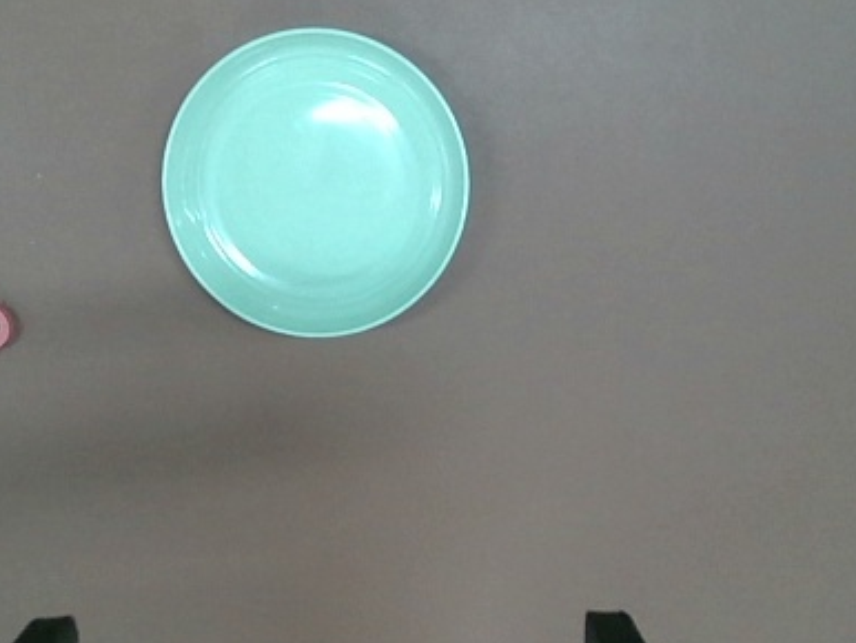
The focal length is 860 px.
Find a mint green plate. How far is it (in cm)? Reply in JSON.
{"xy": [318, 158], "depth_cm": 57.3}
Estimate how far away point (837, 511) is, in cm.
62.8
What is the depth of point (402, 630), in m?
0.645
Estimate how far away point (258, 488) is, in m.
0.622
